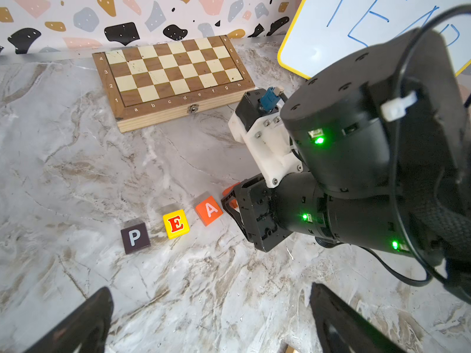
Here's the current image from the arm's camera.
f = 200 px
Tell me which way, left or right, the TCP should go for the dark block at (135, 234).
Answer: left
how much further does the gripper need to advance to be level with the dark block at (135, 234)
Measure in mm.
Answer: 133
